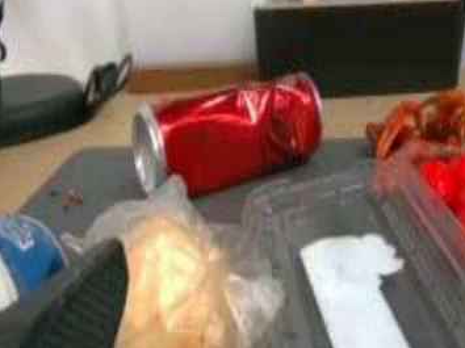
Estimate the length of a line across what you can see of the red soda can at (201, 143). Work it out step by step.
Physical span ~ 14.7 cm
Edges: (134, 158), (320, 117)
Apparent span = sqrt((320 - 134)**2 + (158 - 117)**2) = 190 px
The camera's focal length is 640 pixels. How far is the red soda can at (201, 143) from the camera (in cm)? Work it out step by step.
Distance from the camera = focal length * physical span / apparent span = 640 * 14.7 / 190 = 49.5 cm
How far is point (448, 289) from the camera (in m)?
0.334
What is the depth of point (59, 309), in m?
0.088
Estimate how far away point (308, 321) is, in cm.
33.7
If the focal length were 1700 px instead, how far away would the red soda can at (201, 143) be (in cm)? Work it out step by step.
Distance from the camera = focal length * physical span / apparent span = 1700 * 14.7 / 190 = 131.5 cm
